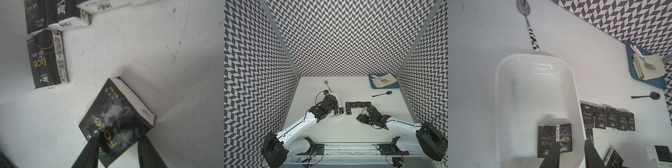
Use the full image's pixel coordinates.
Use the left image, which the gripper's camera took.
Please check if the fingers are aligned to the seventh packet at (116, 110) within 4.1 centimeters.
A) No
B) Yes
Answer: B
